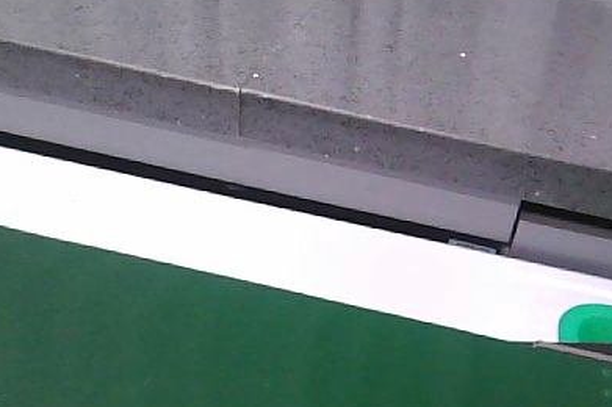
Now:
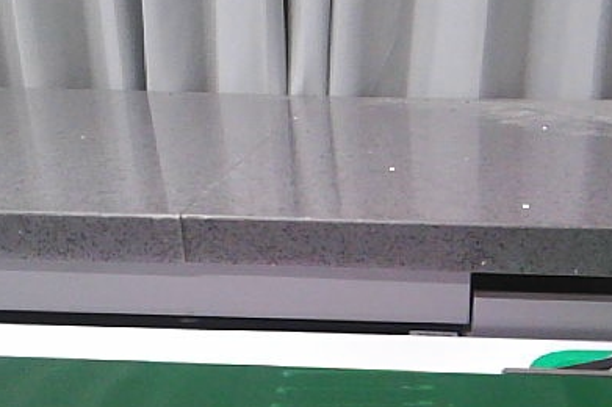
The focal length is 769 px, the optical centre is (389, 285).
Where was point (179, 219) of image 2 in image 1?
[238, 93]
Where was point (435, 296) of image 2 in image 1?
[481, 209]
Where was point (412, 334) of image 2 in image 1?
[451, 243]
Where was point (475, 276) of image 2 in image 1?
[525, 203]
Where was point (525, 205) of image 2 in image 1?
[592, 135]
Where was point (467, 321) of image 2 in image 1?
[507, 240]
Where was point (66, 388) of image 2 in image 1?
[120, 290]
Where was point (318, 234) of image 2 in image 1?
[376, 133]
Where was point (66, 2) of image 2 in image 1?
out of view
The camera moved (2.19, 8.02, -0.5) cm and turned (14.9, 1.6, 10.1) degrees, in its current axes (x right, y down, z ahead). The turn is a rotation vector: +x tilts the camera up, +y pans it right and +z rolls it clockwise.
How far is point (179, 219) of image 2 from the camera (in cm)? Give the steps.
Match in image 1: (238, 93)
Lens distortion: small
With the camera's turn undone = (238, 93) rotated by (-14.9, -1.6, -10.1) degrees = (206, 326)
Disparity in y = 326 - 219 = 107 px
Pixels from centre = 326 - 285 = 41 px
Depth = (focal length × move down - pixels from centre × move ahead) / disparity = (769 × 8.02 - 41 × (-0.5)) / 107 = (6167.38 - (-20.5)) / 107 = 6187.88 / 107 = 57.8 cm
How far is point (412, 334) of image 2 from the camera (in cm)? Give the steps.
Match in image 1: (451, 243)
Lens distortion: small
With the camera's turn undone = (451, 243) rotated by (-14.9, -1.6, -10.1) degrees = (440, 436)
Disparity in y = 436 - 334 = 102 px
Pixels from centre = 436 - 285 = 151 px
Depth = (focal length × move down - pixels from centre × move ahead) / disparity = (769 × 8.02 - 151 × (-0.5)) / 102 = (6167.38 - (-75.5)) / 102 = 6242.88 / 102 = 61.2 cm
